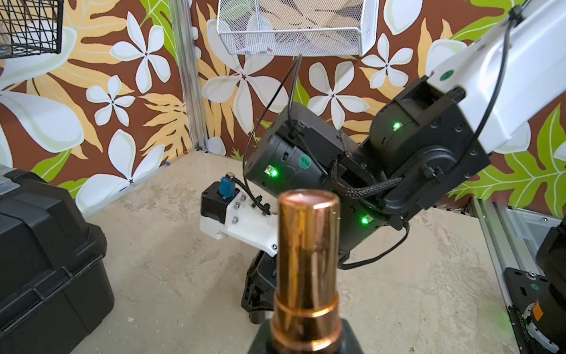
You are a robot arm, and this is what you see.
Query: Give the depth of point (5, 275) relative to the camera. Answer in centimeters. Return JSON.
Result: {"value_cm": 25.1}
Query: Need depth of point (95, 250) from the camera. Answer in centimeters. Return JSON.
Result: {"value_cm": 31.5}
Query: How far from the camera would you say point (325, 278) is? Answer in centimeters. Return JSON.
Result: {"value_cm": 6.7}
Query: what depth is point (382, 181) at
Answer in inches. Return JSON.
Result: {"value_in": 7.7}
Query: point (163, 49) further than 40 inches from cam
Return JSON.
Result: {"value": false}
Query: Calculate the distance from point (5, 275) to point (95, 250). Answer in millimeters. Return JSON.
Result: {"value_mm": 71}
